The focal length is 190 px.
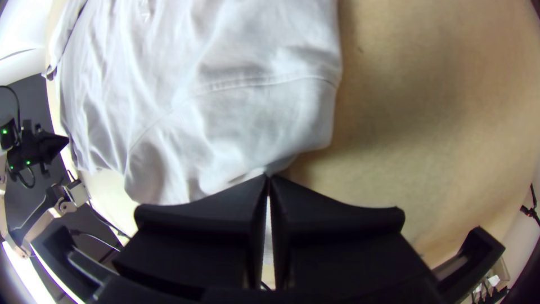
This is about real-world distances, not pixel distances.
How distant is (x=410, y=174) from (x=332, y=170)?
0.190ft

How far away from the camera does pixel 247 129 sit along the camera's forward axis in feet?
0.372

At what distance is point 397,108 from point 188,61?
0.453 ft

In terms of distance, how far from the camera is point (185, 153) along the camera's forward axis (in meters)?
0.136

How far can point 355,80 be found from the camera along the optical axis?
0.321 feet

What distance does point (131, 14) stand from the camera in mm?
123

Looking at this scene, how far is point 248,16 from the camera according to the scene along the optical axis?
0.321 ft

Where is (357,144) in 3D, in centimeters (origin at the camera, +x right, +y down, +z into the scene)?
(5.4, 1.0, 10.9)

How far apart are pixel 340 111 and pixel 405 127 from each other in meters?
0.044

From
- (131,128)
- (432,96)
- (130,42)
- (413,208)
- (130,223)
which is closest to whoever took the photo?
(432,96)

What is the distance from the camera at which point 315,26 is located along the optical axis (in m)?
0.087

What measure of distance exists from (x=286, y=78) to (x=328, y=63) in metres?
0.024

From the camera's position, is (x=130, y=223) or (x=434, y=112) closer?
(x=434, y=112)

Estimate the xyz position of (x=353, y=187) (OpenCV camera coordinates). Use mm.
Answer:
(57, 40, 118)

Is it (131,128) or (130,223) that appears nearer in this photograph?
(131,128)

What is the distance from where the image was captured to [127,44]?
0.134m

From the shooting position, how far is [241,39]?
0.332ft

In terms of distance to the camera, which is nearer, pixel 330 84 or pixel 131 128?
pixel 330 84

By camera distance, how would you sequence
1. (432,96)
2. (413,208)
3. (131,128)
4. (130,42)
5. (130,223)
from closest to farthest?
(432,96) < (413,208) < (130,42) < (131,128) < (130,223)

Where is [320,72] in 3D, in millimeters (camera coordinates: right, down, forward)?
(26, -28, 92)

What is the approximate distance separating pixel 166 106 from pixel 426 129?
0.609ft

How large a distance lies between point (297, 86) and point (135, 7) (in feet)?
0.547

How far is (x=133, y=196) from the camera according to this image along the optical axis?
155 mm
